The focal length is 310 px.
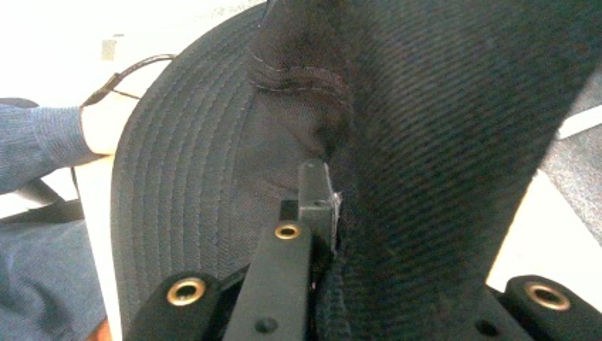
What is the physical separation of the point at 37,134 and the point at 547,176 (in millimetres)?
1549

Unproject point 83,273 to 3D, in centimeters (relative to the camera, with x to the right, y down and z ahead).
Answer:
(-27.4, 13.1, 38.7)

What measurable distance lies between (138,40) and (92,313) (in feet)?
1.354

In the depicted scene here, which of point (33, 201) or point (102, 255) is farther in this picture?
point (33, 201)

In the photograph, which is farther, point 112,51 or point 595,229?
point 595,229

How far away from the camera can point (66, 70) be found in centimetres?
47.6

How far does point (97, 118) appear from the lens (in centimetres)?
36.3

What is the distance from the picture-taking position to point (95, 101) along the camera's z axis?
0.382 metres

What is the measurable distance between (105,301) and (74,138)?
7.78 inches

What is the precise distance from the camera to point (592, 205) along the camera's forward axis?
1.182 m

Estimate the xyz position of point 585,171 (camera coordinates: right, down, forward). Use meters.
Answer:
(1.156, 0.004, 1.242)

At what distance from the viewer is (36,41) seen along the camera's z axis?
497 millimetres

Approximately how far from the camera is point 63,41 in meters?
0.499

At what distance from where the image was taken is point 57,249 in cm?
39.5

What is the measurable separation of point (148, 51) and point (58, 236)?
1.001 ft

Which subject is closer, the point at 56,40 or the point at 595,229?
the point at 56,40

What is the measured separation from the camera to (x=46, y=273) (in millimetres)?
379
